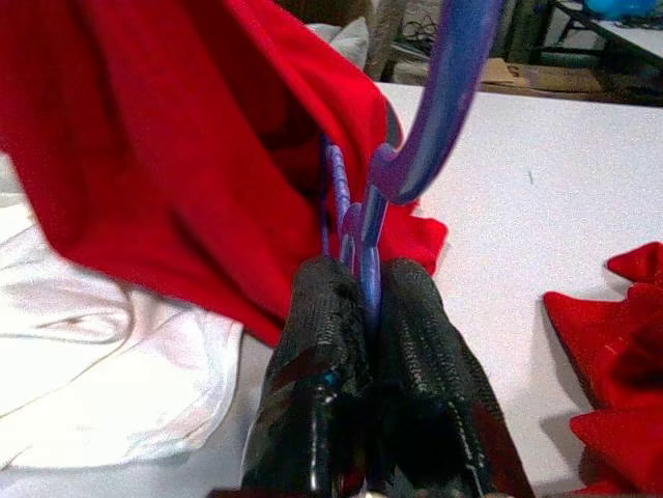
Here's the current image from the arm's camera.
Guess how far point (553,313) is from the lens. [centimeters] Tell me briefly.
25.3 cm, roughly.

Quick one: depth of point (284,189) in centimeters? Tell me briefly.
Somewhere near 20.6 cm.

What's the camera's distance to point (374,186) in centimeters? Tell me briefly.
Roughly 6.9 cm from the viewpoint.

